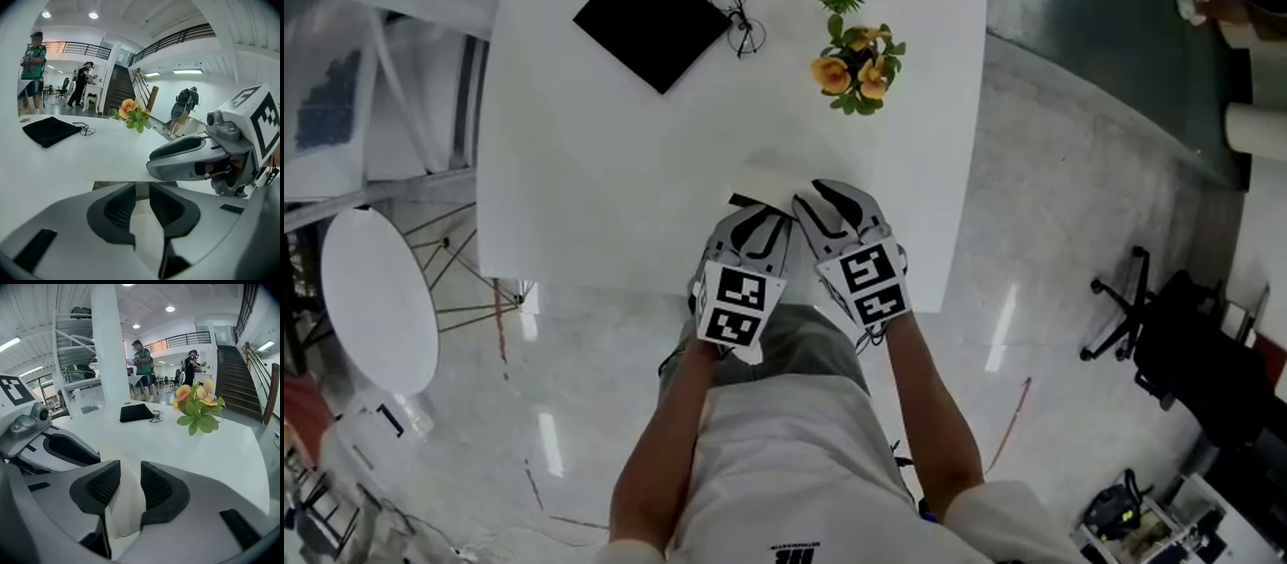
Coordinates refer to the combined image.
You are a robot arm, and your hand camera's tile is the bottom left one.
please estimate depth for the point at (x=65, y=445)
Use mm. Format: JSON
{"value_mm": 105}
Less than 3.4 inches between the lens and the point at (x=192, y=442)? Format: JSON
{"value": false}
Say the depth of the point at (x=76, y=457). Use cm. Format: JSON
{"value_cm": 11.3}
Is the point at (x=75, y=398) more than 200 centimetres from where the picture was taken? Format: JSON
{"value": false}
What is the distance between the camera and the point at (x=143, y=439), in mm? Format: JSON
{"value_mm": 237}
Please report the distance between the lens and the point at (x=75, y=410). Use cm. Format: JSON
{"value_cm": 85.0}
